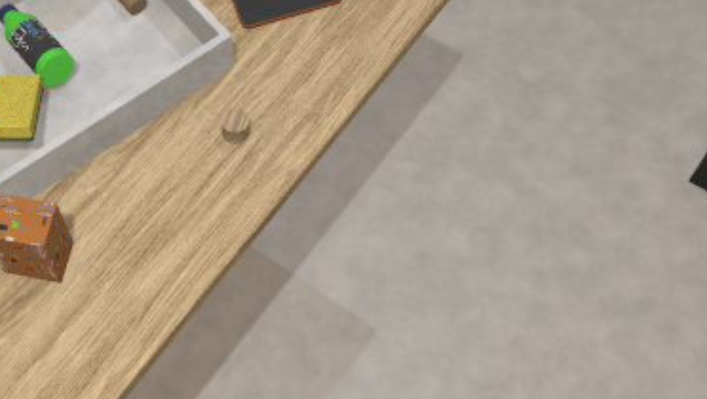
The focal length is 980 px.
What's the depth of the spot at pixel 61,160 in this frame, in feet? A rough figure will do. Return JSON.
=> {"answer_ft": 4}
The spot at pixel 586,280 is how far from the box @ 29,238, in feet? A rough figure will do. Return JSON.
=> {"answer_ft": 4}
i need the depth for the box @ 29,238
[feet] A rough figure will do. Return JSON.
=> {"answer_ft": 4}
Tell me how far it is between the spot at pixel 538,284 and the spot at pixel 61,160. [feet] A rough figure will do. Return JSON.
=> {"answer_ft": 4}
